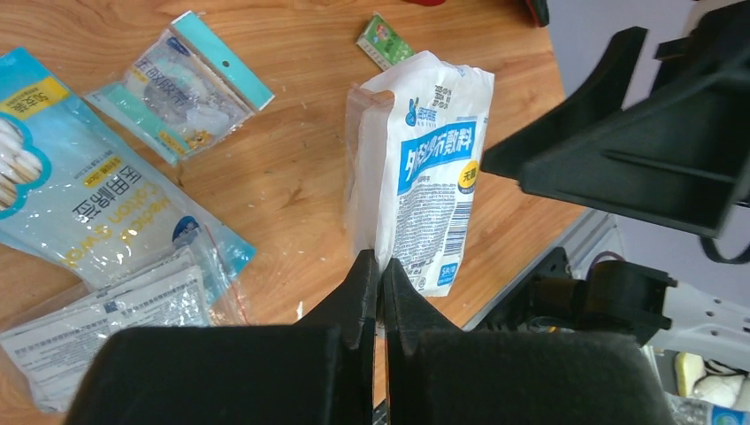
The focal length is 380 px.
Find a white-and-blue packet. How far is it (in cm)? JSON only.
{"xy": [431, 168], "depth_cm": 14.8}
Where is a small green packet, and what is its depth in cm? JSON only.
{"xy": [384, 41], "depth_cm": 35.5}
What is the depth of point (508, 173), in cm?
22.7
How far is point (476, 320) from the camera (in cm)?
43.9
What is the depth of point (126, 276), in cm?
21.8
